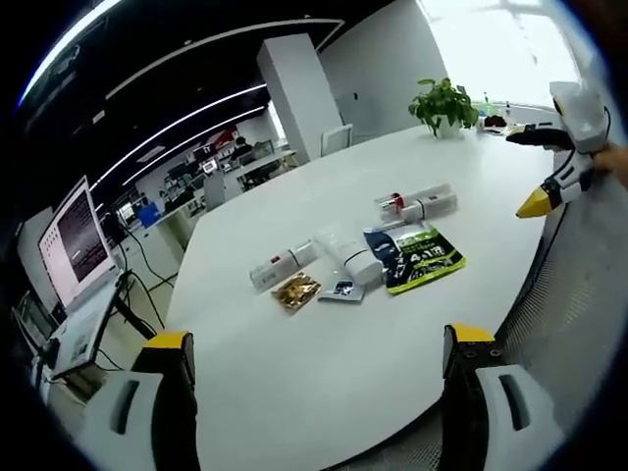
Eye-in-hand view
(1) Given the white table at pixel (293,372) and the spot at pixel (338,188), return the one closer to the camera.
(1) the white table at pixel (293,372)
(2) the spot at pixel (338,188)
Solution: (1) the white table at pixel (293,372)
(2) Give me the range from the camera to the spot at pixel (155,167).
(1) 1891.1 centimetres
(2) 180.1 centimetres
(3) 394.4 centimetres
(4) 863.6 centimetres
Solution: (3) 394.4 centimetres
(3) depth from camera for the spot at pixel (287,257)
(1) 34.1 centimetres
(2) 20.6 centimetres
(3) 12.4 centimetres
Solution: (1) 34.1 centimetres
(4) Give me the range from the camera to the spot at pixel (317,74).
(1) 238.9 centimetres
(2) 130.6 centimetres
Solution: (1) 238.9 centimetres
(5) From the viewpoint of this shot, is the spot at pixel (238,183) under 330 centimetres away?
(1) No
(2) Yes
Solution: (2) Yes
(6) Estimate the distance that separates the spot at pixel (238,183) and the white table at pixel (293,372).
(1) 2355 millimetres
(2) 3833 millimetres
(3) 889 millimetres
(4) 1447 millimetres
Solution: (1) 2355 millimetres
